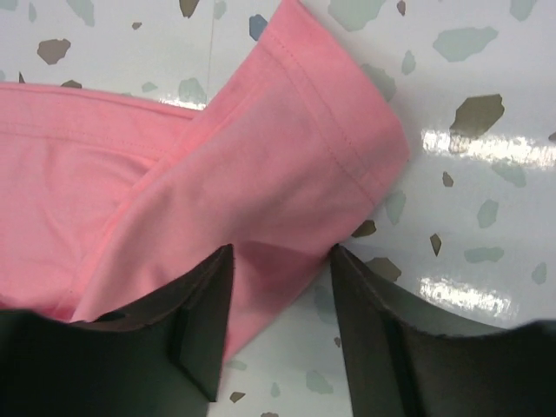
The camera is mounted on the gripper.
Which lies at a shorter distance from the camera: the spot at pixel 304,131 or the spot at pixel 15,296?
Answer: spot at pixel 304,131
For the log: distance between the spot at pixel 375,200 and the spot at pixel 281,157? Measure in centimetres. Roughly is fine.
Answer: 4
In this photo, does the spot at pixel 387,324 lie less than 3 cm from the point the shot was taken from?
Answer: No
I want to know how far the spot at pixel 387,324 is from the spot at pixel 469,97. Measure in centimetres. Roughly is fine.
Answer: 10
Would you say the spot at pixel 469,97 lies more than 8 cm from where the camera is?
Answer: Yes
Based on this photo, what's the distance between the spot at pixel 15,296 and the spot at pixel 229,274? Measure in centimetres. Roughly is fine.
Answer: 17
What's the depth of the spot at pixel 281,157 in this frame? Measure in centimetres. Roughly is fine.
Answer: 13
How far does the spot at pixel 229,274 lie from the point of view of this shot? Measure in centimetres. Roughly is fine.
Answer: 14
